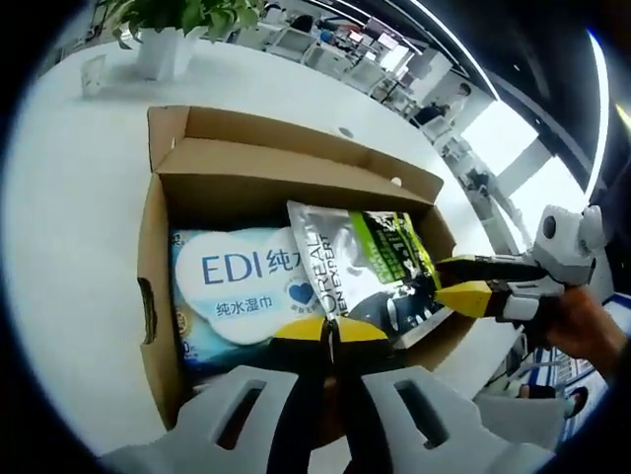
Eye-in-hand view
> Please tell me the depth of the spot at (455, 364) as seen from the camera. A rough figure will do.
Maybe 23 centimeters.
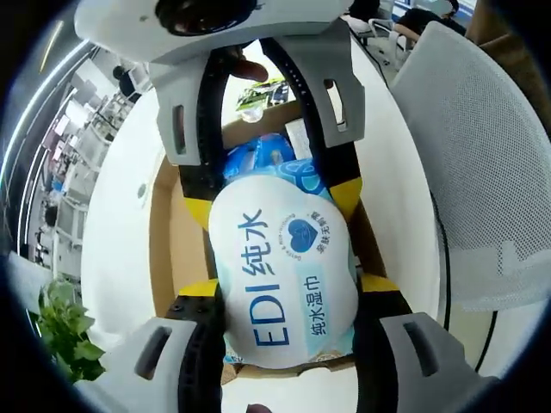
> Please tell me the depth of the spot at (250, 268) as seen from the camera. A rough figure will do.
Maybe 9 centimeters.
